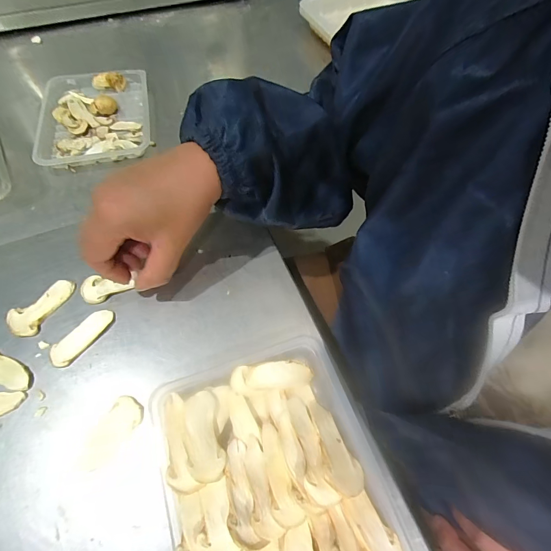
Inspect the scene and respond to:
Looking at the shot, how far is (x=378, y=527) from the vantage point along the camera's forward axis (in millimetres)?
213

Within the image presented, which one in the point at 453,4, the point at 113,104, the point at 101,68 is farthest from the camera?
the point at 101,68

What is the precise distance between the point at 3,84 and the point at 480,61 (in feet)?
2.200

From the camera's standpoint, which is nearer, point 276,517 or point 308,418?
point 276,517

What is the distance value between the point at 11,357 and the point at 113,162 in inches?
9.70

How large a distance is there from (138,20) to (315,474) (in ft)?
2.422

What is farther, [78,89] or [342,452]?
[78,89]

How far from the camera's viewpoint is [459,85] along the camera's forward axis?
0.559 feet

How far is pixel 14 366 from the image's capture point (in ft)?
0.909

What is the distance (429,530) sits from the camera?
0.285 meters

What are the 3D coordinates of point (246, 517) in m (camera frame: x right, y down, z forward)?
(-0.019, 0.160, 0.213)

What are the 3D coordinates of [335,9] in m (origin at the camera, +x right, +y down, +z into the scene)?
(0.104, -0.465, 0.563)

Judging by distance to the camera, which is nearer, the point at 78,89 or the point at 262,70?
the point at 78,89

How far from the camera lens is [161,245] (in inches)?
10.39

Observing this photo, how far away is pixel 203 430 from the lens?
0.239 metres

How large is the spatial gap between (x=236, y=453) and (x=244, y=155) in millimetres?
225

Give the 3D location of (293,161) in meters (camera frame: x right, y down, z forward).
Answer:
(0.017, -0.105, 0.296)

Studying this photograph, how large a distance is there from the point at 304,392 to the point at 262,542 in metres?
0.101

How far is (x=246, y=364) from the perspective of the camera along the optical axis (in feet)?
0.863

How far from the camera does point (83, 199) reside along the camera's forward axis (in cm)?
37.7

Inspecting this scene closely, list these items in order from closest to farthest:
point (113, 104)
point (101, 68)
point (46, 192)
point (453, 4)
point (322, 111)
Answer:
point (453, 4) < point (322, 111) < point (46, 192) < point (113, 104) < point (101, 68)

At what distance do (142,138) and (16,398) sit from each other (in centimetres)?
32.3

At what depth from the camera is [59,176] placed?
395 millimetres
